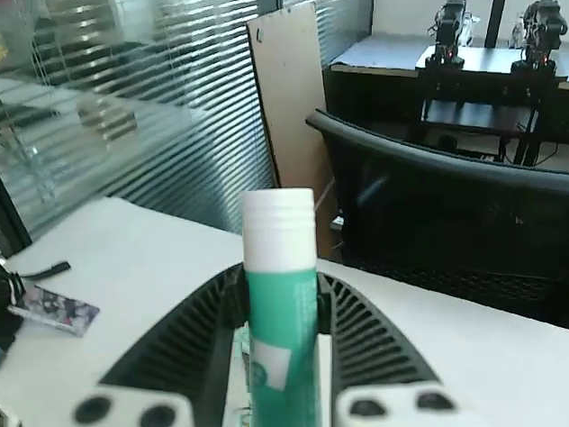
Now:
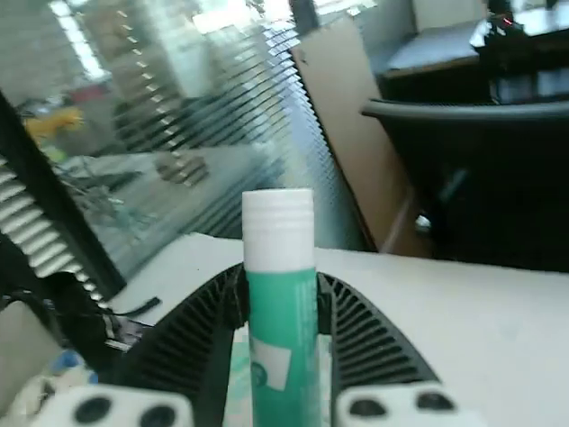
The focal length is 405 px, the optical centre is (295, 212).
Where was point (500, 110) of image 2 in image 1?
[425, 156]
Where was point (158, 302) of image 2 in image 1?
[68, 267]
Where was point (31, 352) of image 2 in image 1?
out of view
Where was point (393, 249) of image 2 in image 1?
hidden
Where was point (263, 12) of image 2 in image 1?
out of view
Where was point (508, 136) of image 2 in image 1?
[427, 178]
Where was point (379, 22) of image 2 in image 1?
[336, 12]
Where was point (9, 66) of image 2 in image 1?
out of view
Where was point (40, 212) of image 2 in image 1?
out of view
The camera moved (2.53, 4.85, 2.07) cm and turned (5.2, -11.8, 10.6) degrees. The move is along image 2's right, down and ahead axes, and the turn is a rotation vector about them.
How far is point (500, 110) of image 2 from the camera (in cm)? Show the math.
Same point in image 1: (425, 156)
Lens distortion: small
With the camera's turn undone = (425, 156) rotated by (-5.2, 11.8, -10.6) degrees = (512, 157)
Parallax in y = 157 - 110 = 47 px
Pixels from centre = 157 - 212 = -55 px
Depth = (focal length * move down - pixels from centre * move ahead) / parallax = (405 * 4.85 - (-55) * 2.07) / 47 = (1964.25 - (-113.85)) / 47 = 2078.1 / 47 = 44.2 cm
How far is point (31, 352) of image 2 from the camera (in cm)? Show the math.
Same point in image 1: out of view, so can't triangulate
Estimated depth ~ 46.3 cm
